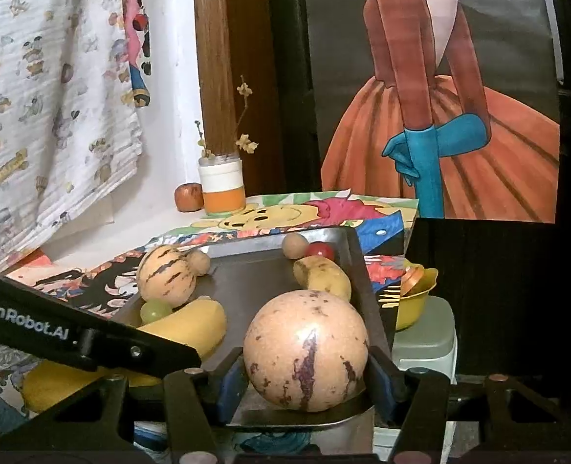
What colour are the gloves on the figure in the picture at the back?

Blue

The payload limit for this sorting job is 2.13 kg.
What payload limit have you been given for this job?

The payload limit for this job is 2.13 kg.

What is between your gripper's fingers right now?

A round, pale fruit with dark purple streaks is between my fingers.

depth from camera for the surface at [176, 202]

about 74.2 centimetres

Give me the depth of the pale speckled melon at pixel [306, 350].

about 11.3 centimetres

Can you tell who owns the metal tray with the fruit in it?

No, I can't tell who owns the tray from this photo.

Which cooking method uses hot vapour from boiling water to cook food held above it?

Steaming

